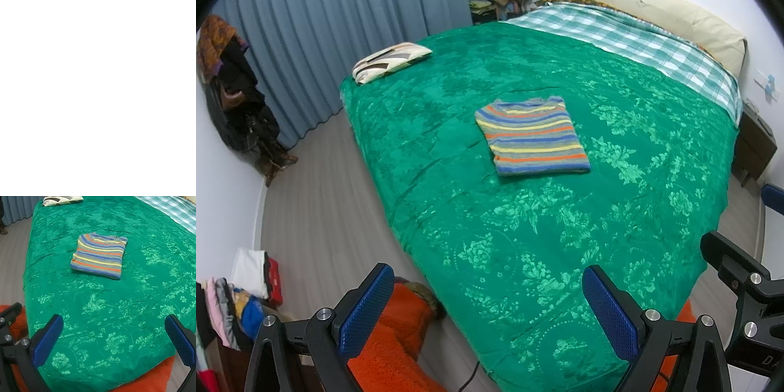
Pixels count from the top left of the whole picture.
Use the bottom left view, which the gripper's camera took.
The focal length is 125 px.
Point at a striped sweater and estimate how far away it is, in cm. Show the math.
Position in the image: (99, 256)
Endpoints: (76, 250), (122, 258)
Apparent span = sqrt((122 - 76)**2 + (258 - 250)**2) = 47 px
True span ~ 19.6 cm
Distance from the camera = focal length * true span / apparent span = 125 * 19.6 / 47 = 52.1 cm
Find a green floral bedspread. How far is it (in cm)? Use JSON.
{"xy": [151, 282], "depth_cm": 45.7}
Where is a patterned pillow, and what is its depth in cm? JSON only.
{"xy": [62, 198], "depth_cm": 91.6}
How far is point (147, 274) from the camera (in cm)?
48.7
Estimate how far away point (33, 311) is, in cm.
32.3
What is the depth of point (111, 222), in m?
0.741
